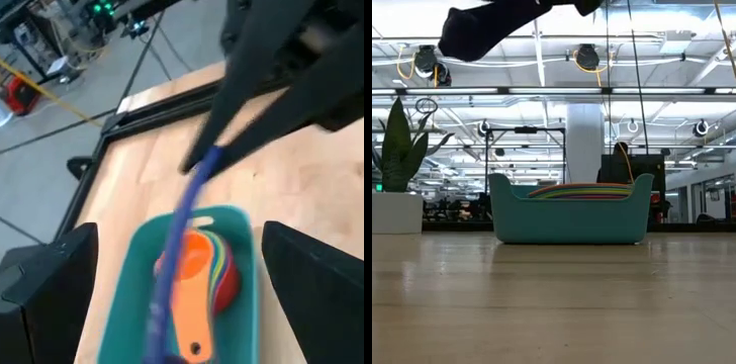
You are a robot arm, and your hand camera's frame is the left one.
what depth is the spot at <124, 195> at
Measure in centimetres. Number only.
58.7
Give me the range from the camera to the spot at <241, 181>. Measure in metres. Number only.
0.484
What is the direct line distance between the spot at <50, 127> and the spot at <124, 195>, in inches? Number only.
116.0
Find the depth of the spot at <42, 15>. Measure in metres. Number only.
3.652
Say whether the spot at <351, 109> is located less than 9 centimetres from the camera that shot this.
No.
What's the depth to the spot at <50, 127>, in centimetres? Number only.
320.2
